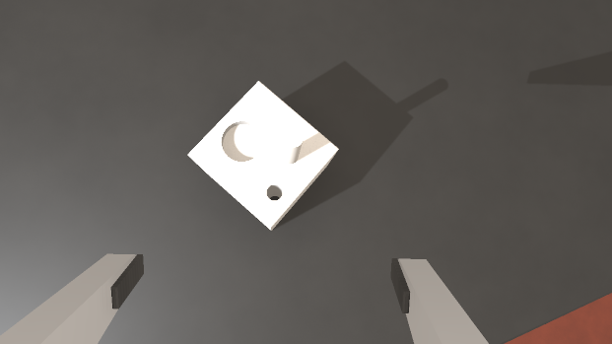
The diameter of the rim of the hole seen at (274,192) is 1.0 cm.
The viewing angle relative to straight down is 9 degrees.
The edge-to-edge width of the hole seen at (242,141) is 2.5 cm.
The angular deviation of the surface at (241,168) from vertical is 90 degrees.
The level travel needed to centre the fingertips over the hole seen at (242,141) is 6.7 cm.
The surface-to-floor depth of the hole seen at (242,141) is 0.8 cm.
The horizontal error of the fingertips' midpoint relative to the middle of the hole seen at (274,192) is 3.4 cm.
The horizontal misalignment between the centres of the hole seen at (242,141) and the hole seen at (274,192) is 3.7 cm.
